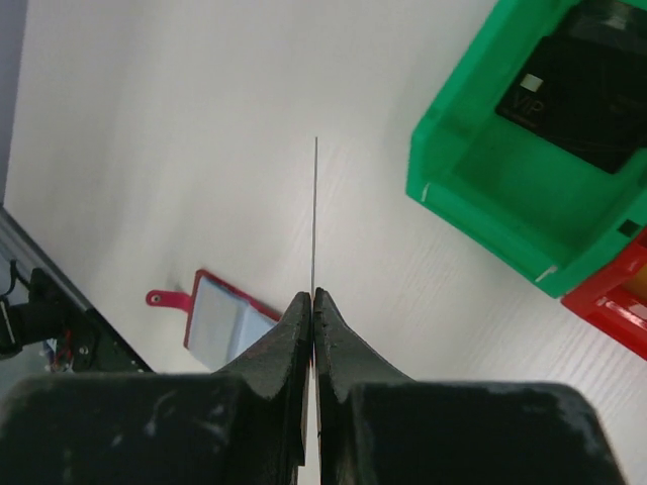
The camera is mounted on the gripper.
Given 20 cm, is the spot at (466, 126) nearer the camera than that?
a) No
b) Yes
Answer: a)
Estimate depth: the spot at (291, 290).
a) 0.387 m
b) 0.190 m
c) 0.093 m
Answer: a)
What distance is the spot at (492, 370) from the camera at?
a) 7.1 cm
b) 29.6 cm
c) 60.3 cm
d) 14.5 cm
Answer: b)
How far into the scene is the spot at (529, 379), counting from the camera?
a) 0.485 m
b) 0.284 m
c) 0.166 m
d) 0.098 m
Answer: b)
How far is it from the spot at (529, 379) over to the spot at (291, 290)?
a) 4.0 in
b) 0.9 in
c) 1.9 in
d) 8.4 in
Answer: d)
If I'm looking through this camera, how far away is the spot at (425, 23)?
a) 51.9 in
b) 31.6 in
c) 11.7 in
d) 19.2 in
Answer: c)
